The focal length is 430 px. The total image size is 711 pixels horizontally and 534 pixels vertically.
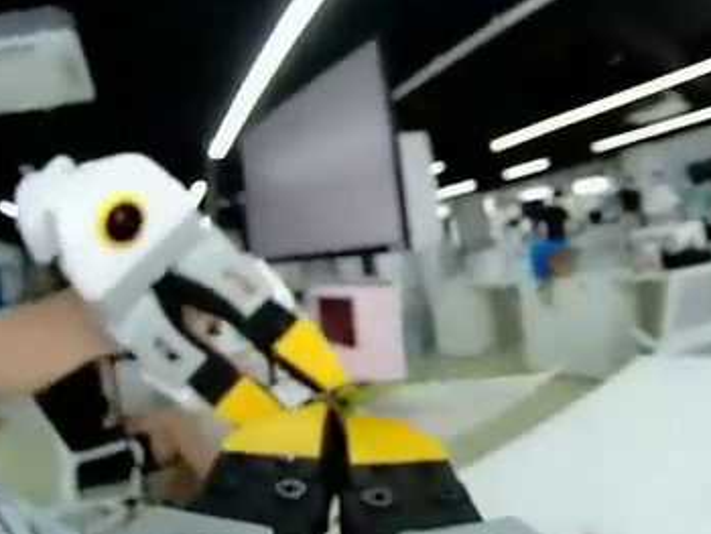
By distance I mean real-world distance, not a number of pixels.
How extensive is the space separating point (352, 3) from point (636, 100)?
3812mm

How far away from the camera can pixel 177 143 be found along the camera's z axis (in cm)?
408.8

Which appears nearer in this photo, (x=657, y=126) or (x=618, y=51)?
(x=618, y=51)

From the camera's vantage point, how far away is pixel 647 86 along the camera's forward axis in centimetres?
379.5

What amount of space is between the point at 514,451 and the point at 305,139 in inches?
29.79

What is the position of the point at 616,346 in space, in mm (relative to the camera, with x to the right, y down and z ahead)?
(1630, 542, 2333)

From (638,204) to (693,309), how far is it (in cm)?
384.8

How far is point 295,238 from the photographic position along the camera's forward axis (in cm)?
90.8

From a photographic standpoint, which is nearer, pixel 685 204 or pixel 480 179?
pixel 685 204

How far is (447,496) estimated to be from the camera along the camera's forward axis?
7.5cm

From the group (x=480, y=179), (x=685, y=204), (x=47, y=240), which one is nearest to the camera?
(x=47, y=240)

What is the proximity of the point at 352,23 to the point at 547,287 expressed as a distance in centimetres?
234.4

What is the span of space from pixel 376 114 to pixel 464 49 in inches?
117.95

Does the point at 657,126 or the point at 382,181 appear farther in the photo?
the point at 657,126

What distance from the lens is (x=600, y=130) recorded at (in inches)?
189.09

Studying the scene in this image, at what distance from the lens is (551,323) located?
2.742m

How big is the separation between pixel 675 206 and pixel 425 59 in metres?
3.484

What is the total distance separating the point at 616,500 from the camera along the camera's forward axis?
19.54 inches

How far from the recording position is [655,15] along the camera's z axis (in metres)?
2.641

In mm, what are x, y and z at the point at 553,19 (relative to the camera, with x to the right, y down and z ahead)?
(1705, -2016, 2913)

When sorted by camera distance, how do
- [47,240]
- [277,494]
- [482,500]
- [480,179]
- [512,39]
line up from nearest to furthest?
1. [277,494]
2. [47,240]
3. [482,500]
4. [512,39]
5. [480,179]

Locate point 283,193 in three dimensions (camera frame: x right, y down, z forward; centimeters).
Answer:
(-16.1, -16.3, 94.9)

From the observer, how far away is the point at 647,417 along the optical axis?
0.703 meters
